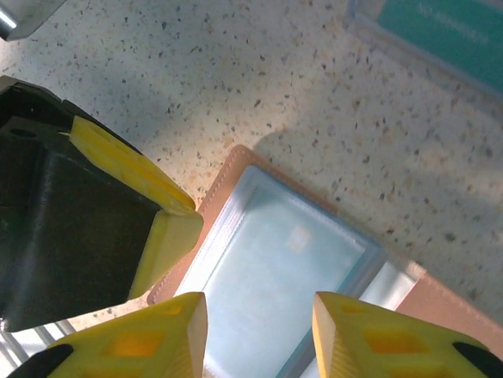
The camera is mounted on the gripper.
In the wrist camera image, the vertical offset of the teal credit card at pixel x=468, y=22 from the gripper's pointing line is 71 mm up.
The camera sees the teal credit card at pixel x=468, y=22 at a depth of 118 mm.
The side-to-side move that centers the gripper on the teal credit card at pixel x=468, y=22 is 74 mm to the right.
